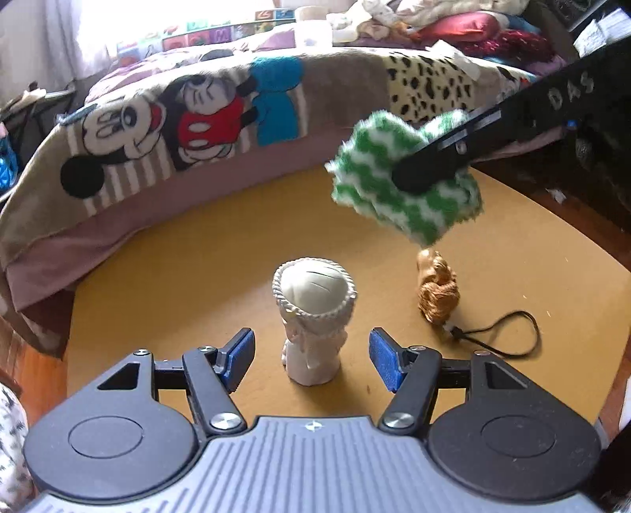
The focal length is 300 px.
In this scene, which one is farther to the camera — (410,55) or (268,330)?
(410,55)

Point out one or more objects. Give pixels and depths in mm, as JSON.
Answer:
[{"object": "green cloth", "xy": [382, 187], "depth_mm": 141}, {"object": "counter", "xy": [178, 276], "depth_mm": 294}]

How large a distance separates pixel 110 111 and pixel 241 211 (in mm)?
230

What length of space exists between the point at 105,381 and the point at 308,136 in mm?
433

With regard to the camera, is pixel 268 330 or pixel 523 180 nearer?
pixel 268 330

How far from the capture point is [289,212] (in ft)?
1.215

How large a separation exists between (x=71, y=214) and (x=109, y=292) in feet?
0.375

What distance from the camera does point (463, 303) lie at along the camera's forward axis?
0.235 metres

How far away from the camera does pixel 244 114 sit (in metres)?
0.360

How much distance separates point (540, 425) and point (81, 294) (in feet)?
1.368

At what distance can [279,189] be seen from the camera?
1.376ft

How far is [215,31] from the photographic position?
151.5 cm

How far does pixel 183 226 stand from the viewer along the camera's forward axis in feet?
1.209

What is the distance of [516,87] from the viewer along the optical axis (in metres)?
0.636

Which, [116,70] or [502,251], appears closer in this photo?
[502,251]

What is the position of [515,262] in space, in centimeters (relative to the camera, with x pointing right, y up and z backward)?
(22.0, 0.2, -26.6)

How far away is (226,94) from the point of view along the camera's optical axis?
0.335 m

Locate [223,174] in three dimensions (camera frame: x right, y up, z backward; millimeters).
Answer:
(-128, 129, -399)
